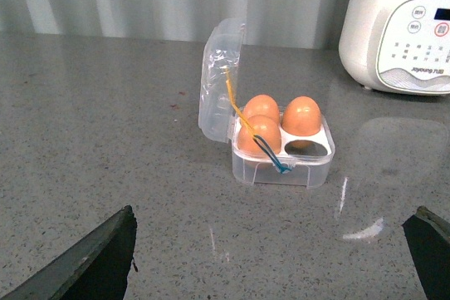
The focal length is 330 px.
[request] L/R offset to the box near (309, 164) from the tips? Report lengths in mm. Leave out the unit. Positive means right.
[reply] 54
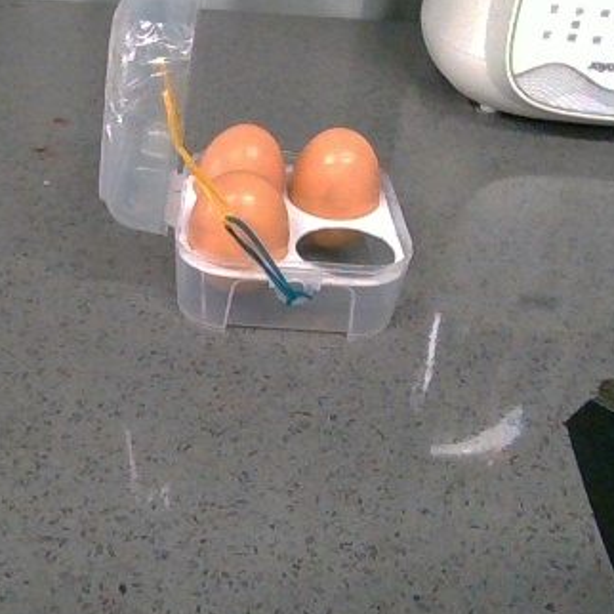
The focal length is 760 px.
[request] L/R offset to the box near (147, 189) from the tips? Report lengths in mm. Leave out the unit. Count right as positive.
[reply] -27
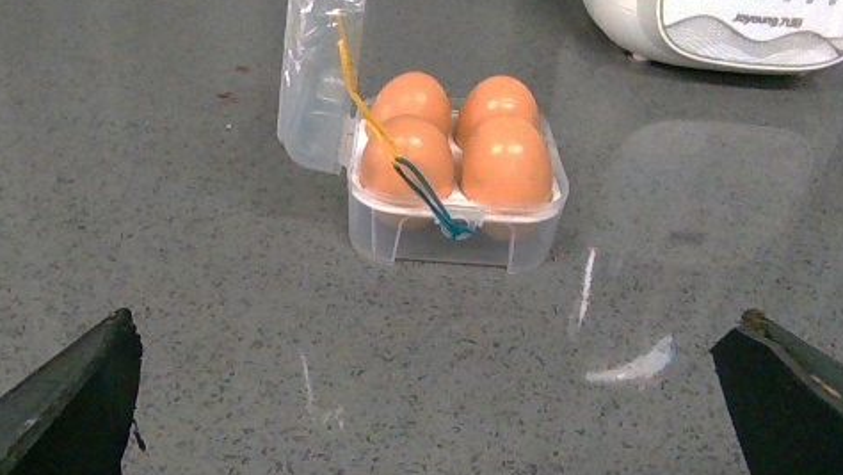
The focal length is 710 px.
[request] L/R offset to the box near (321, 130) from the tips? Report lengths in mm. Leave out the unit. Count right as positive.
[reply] -27
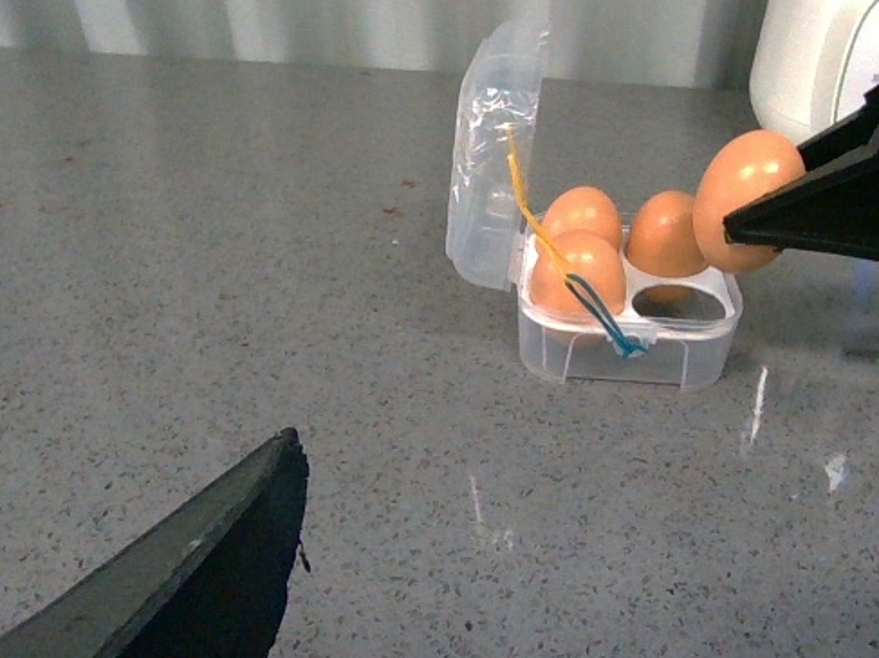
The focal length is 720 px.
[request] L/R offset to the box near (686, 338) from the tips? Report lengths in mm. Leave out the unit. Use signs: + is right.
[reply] 55
